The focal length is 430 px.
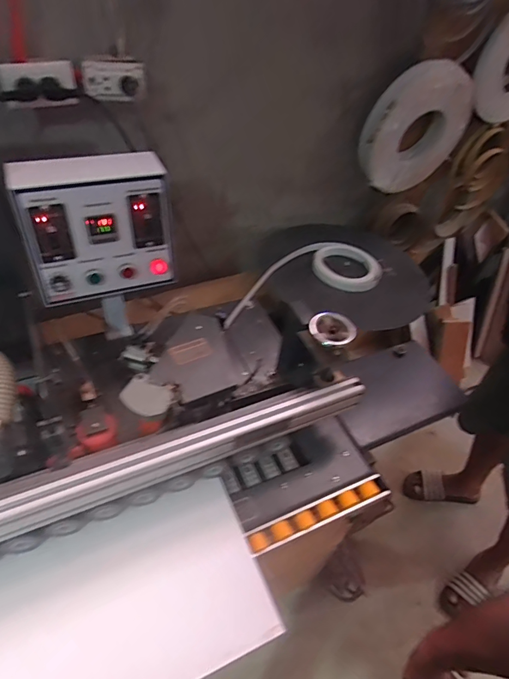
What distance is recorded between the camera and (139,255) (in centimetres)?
80.5

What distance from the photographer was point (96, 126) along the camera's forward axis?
0.84 m

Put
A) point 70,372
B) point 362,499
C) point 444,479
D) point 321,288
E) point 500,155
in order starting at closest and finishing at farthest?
1. point 362,499
2. point 70,372
3. point 321,288
4. point 500,155
5. point 444,479

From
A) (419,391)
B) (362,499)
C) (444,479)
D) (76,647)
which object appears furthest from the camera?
(444,479)

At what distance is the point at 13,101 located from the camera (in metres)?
0.74

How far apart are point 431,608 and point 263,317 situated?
101.2 cm

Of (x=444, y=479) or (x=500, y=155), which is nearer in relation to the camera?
(x=500, y=155)

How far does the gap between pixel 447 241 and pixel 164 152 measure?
1110 mm

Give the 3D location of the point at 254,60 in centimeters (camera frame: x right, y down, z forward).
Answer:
(-0.1, -64.2, 99.4)

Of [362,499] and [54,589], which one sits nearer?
[54,589]

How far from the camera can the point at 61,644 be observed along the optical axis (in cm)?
58.3

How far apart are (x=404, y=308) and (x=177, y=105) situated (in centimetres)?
87.7

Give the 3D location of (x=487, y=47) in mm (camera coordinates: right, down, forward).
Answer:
(529, -663, 982)

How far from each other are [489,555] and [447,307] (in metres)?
0.88

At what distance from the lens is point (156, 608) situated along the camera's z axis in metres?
0.63

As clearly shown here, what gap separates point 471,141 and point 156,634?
140.2 centimetres

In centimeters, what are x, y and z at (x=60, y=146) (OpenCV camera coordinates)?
(-39.4, -39.2, 87.7)

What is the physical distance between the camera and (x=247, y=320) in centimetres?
102.5

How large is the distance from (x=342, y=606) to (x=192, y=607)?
2.699 ft

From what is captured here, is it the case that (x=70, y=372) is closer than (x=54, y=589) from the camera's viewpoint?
No

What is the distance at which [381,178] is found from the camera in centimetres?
125.6

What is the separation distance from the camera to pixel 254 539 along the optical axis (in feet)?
2.28

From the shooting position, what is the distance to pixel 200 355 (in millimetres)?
817
